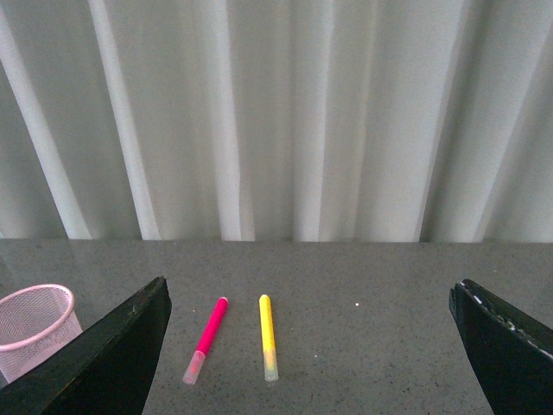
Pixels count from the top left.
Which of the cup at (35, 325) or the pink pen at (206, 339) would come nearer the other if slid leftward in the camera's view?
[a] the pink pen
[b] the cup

[a]

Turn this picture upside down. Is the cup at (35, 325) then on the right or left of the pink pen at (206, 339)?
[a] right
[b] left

[a]

